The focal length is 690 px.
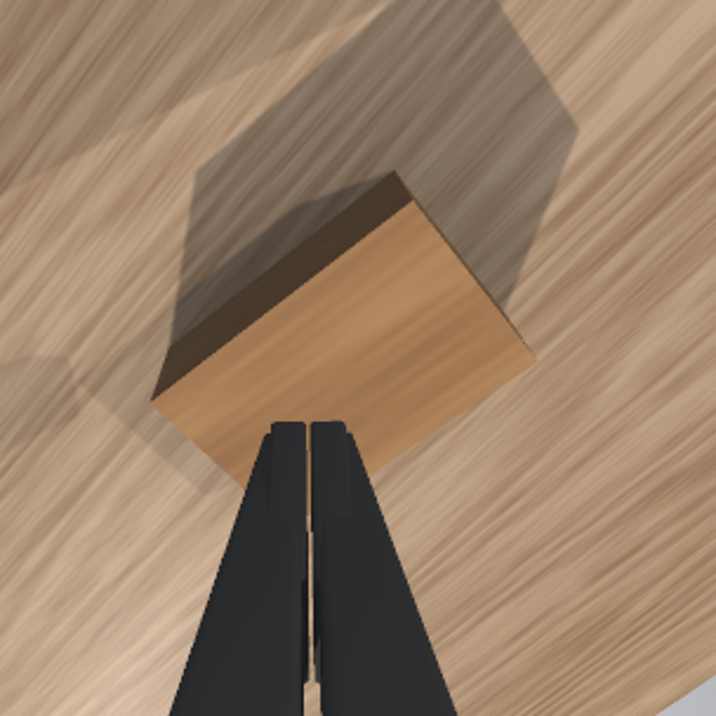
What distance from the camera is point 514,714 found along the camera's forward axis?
11.32 inches

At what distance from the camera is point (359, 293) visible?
0.534 feet

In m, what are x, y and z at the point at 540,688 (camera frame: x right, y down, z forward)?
(0.069, 0.125, 0.282)

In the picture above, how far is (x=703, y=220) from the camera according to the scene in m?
0.194

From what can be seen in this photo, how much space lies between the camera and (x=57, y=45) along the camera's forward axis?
0.156 metres

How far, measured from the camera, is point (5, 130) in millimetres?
164

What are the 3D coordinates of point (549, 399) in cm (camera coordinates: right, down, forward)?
(5.8, 1.2, 21.8)

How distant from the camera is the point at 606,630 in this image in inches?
10.59

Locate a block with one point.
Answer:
(345, 342)

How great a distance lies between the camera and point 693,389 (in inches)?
8.71

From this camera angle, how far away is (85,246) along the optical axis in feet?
0.593

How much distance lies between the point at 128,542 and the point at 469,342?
135mm
